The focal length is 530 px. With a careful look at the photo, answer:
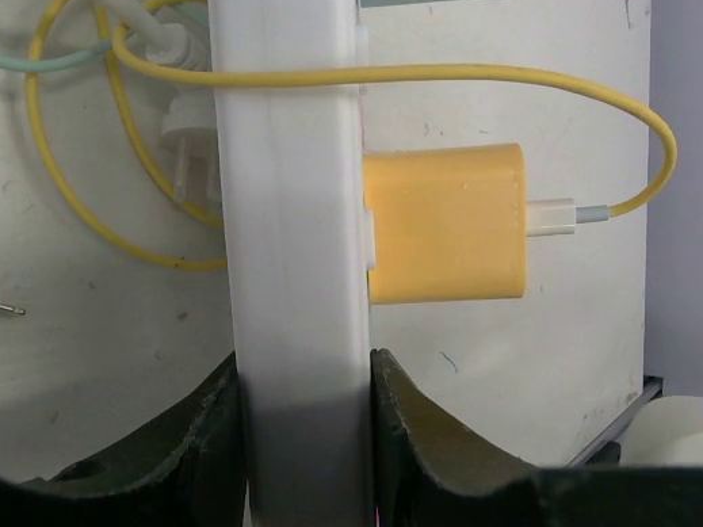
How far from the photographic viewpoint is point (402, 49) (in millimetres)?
272

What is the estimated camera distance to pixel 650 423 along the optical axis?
0.13 meters

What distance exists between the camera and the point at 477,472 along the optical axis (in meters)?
0.07

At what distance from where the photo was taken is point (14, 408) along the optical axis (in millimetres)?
146

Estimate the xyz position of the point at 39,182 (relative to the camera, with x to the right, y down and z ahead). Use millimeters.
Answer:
(-89, -23, 149)

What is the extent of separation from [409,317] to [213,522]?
20.1 cm

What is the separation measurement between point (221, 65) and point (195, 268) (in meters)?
0.09

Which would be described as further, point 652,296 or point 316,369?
point 652,296

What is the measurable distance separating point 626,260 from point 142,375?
0.55 meters

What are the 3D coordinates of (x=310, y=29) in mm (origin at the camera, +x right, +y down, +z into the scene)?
(-8, -47, 107)

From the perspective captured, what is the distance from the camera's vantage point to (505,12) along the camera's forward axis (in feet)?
1.16

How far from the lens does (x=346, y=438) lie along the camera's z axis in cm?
11.6

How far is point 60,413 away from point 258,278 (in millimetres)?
90

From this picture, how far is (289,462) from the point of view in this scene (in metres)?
0.12

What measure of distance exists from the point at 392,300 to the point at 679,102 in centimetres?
67.0

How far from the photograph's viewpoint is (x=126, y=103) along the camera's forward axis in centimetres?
16.7

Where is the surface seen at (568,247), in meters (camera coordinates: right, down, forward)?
(0.184, -0.014, 0.449)

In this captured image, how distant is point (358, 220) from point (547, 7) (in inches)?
14.70

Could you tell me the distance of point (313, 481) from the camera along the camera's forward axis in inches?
4.59

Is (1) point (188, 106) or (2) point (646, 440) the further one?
(1) point (188, 106)

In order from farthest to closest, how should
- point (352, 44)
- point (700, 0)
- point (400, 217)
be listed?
point (700, 0) → point (400, 217) → point (352, 44)

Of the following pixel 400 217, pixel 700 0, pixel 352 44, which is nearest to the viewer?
pixel 352 44
